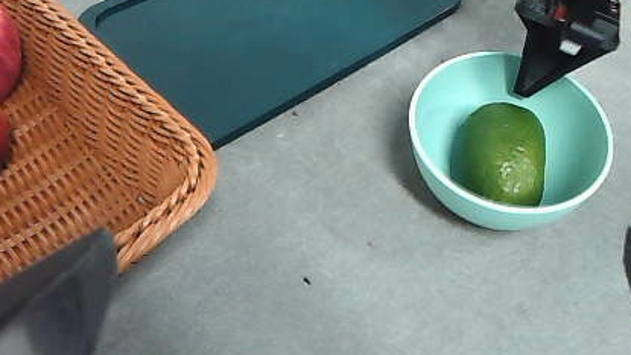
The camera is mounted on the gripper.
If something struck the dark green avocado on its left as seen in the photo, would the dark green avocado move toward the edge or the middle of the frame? the edge
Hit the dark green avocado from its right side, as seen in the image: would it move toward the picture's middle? yes
